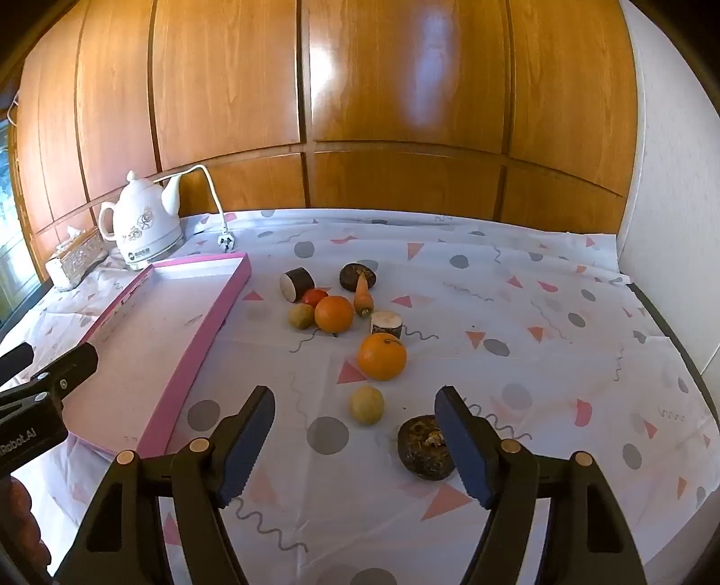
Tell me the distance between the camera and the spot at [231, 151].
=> 0.463 m
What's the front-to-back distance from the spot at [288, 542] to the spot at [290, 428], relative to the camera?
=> 0.070 m
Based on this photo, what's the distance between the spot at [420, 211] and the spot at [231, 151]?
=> 0.414 m
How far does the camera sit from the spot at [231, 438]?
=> 0.074 m
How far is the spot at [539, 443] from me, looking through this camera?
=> 0.166 m
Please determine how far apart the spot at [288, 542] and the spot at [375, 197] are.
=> 0.539 m
